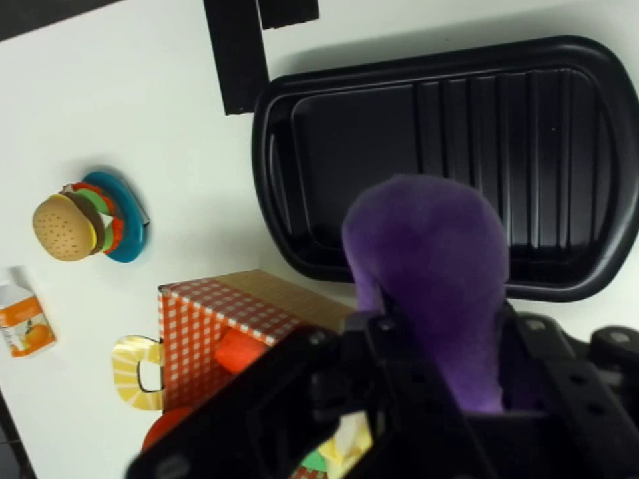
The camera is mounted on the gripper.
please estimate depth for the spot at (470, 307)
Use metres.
0.140 m
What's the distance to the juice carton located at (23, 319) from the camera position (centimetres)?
66.3 cm
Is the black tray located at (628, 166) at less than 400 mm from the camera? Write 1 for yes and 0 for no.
1
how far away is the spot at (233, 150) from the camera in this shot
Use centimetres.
42.5 cm
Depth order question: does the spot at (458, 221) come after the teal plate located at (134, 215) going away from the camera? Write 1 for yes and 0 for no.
0
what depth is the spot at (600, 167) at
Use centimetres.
28.1 cm
